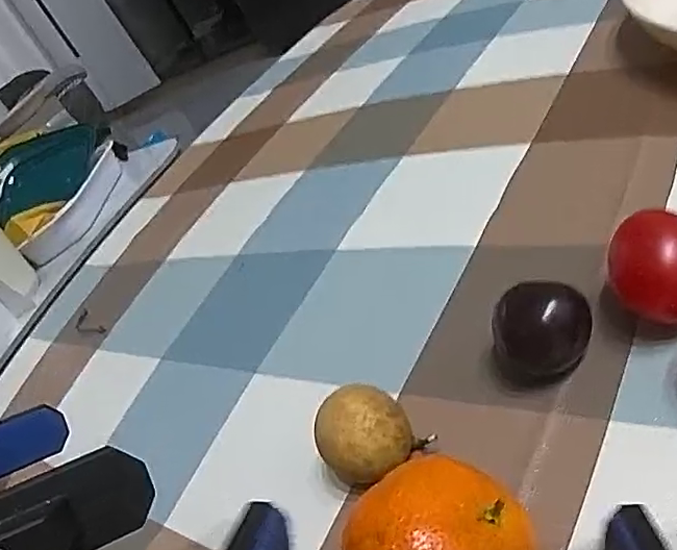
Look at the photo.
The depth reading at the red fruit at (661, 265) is 13.9 cm.
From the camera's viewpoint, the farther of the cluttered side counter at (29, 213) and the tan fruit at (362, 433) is the cluttered side counter.
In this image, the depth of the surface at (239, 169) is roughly 39.8 cm.
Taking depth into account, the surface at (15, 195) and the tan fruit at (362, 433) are 84.8 cm apart.
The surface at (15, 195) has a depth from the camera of 83.6 cm.
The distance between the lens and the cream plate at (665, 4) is 27.6 cm.
